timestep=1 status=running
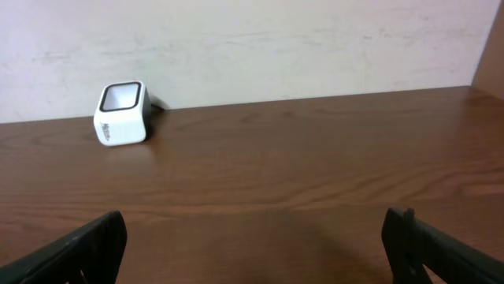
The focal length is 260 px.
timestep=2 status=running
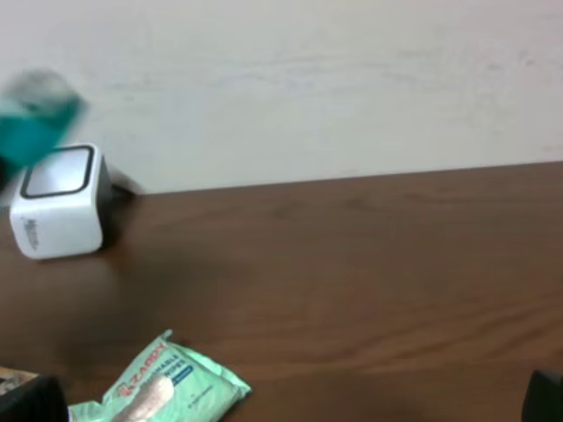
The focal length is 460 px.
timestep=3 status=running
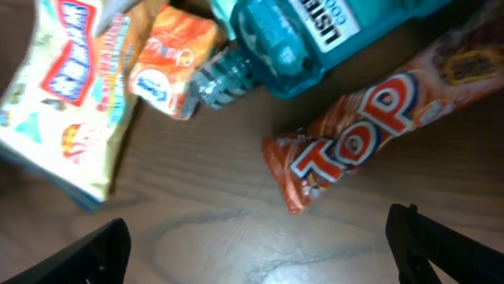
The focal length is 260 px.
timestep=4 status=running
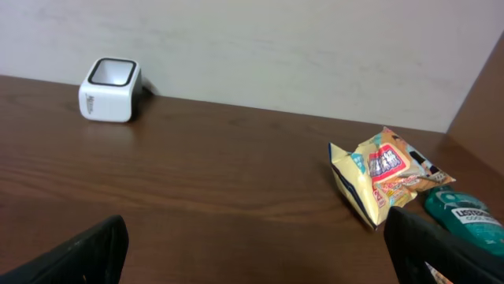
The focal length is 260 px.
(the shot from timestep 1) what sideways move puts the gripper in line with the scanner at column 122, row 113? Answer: left by 0.230 meters
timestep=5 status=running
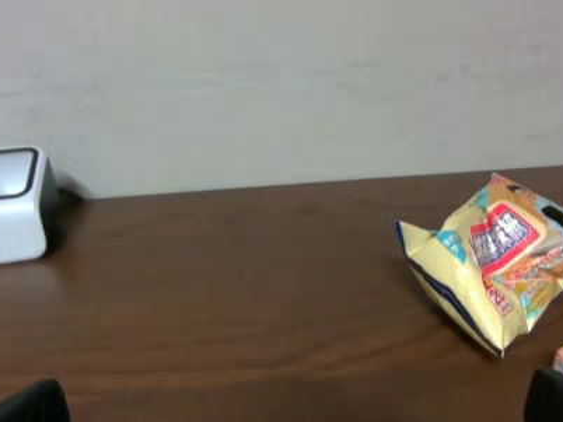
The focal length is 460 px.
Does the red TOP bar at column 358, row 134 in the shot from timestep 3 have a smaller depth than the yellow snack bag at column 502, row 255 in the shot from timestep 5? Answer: yes
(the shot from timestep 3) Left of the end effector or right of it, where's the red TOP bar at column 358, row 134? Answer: right
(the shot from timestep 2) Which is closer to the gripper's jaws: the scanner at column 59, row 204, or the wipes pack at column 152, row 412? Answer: the wipes pack
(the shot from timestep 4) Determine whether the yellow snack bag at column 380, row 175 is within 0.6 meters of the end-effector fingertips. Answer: yes
